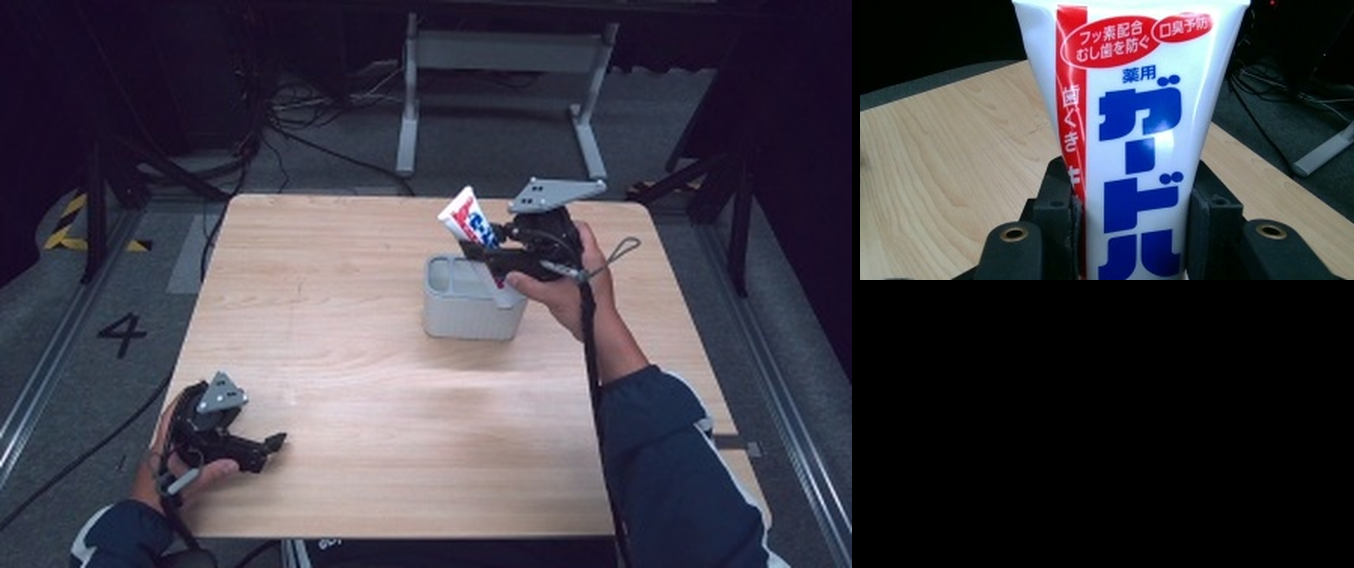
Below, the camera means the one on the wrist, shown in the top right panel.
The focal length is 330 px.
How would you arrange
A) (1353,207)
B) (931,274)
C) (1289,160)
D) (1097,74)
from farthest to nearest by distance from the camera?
(1289,160), (1353,207), (931,274), (1097,74)

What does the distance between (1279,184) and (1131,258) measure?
0.39m

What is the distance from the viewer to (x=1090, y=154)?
3.04 inches

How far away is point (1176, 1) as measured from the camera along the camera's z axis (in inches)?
2.83

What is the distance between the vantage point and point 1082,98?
0.07 m

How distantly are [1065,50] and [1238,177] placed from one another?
0.39 meters

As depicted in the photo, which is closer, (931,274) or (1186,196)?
(1186,196)

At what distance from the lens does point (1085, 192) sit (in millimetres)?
79

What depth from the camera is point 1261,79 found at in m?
1.83

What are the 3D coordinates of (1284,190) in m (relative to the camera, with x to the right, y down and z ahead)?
(0.215, 0.062, 0.401)

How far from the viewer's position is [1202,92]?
7.6cm

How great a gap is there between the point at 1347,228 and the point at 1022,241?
42.8cm

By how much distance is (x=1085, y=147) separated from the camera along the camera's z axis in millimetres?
77

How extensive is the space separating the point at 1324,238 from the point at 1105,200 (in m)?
0.38

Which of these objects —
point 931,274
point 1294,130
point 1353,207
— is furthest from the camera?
point 1294,130

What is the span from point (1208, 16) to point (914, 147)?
41.3 centimetres

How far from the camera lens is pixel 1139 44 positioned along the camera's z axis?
2.83 inches

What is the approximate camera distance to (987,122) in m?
0.44

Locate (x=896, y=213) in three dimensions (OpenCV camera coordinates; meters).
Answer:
(-0.218, 0.076, 0.328)

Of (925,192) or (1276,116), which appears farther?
(1276,116)

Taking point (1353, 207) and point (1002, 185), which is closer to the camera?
point (1002, 185)

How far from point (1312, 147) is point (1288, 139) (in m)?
0.10

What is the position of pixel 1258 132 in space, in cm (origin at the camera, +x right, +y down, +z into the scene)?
(69.6, -3.0, 152.7)
